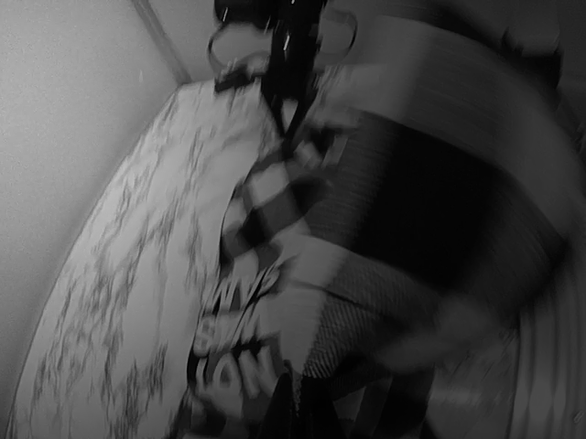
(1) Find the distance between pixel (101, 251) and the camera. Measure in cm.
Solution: 42.9 centimetres
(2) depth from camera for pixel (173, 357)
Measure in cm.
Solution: 30.9 centimetres
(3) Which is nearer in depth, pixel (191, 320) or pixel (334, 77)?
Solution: pixel (191, 320)
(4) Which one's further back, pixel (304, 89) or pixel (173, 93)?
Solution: pixel (173, 93)
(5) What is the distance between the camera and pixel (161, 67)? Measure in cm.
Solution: 64.7 centimetres
